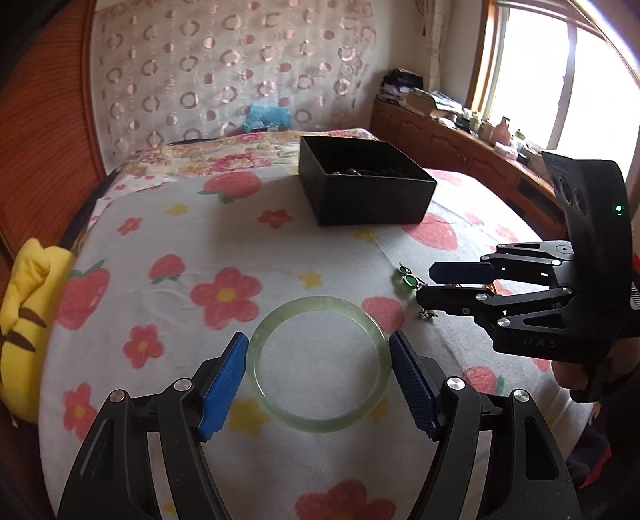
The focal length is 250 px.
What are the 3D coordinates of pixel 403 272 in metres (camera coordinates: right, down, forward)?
(0.072, 0.000, 0.204)

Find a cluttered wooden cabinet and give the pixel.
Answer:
[435,140]

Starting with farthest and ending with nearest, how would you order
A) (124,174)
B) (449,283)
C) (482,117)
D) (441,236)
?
(482,117) → (124,174) → (441,236) → (449,283)

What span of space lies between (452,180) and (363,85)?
1.977 metres

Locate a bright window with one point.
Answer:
(560, 76)

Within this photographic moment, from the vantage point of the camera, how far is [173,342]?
141 mm

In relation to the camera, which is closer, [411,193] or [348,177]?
[348,177]

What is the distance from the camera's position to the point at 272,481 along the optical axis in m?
0.093

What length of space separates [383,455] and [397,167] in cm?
31.0

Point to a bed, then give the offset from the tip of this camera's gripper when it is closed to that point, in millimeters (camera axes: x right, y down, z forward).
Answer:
[168,239], offset (-149, -67, 78)

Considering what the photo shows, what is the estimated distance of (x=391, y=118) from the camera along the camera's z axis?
5.690 feet

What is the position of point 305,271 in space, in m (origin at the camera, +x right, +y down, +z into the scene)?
(-0.011, -0.001, 0.199)

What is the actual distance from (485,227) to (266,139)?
48.04 inches

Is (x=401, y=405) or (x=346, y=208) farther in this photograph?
(x=346, y=208)

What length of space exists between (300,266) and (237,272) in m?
0.052

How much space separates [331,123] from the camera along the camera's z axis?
1.889 metres

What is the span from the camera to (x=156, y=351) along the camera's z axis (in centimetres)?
13.4

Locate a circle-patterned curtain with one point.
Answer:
[224,67]

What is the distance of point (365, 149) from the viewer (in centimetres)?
30.6

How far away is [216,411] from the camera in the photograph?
0.220ft

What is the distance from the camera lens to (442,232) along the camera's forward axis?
26.3 centimetres
